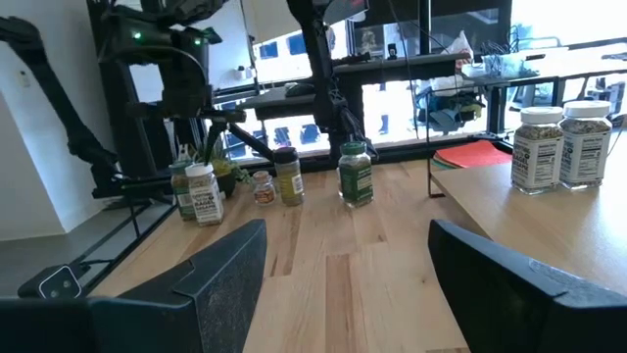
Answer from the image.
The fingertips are 8 inches off the table.
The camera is 10 inches above the table.
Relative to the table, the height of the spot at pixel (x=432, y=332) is 0 inches.
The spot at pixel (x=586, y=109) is 6 inches above the table.
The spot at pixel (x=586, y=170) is 3 inches above the table.
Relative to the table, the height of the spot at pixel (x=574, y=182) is 2 inches.
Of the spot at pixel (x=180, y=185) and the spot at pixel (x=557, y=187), the spot at pixel (x=557, y=187) is lower.
